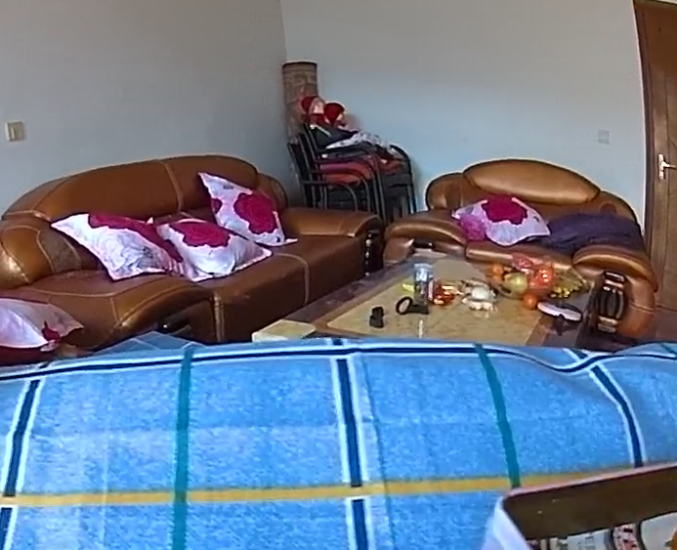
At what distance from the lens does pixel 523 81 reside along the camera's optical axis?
3961mm

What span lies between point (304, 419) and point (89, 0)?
3.141 metres

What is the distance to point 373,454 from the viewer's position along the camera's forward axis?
10.43 inches

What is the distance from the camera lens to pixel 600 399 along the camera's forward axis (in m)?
0.302

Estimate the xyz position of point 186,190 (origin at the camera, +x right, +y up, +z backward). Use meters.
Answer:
(-0.742, 0.444, -2.963)

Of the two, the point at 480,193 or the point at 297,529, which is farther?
the point at 480,193

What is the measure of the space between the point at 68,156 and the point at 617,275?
2796mm

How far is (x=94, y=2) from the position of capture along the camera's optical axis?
9.082ft

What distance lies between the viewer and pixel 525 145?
4.030 m

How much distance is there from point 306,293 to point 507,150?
2173mm

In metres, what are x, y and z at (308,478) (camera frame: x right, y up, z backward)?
(-0.012, -0.089, -0.254)

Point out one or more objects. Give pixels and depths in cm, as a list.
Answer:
- blue plaid cloth (261, 449): 25.9 cm

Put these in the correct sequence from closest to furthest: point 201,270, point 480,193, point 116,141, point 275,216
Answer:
point 201,270 < point 116,141 < point 275,216 < point 480,193

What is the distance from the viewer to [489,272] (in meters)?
2.030

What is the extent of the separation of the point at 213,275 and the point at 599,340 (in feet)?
6.371

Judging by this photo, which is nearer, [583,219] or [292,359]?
[292,359]

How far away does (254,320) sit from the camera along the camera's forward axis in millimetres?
2329

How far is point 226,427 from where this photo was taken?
26.3cm
